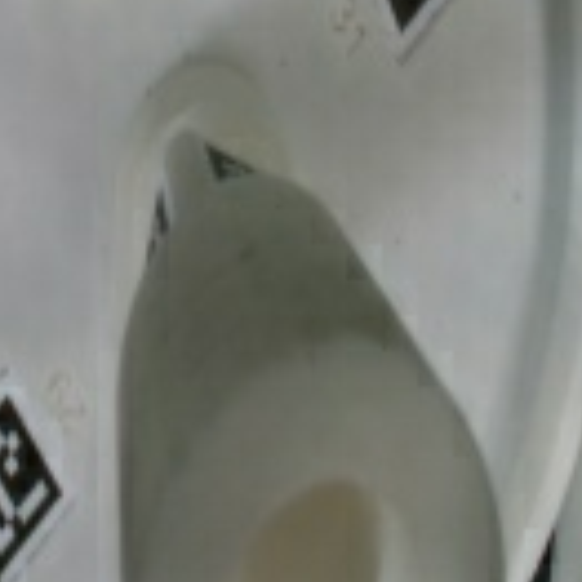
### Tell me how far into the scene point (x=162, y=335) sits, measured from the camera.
0.083m

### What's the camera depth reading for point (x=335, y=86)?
0.158m

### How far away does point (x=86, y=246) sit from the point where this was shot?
0.153m

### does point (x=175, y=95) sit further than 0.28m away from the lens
nope

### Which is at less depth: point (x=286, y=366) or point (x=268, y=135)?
point (x=286, y=366)

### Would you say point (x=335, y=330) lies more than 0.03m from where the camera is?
yep

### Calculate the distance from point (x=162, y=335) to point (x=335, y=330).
0.024m

